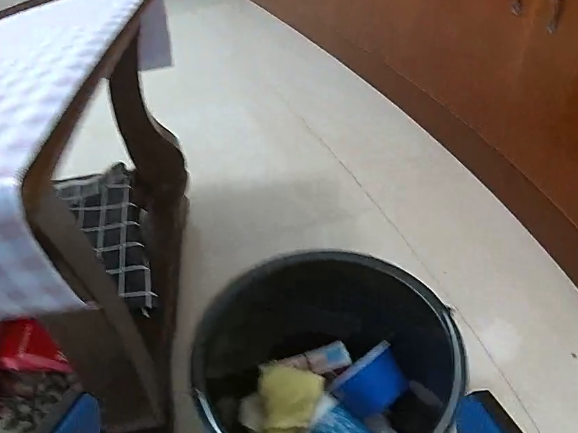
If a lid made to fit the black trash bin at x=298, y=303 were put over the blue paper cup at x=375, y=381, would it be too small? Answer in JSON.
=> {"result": "no"}
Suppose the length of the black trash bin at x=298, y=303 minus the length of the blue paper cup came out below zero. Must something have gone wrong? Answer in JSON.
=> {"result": "yes"}
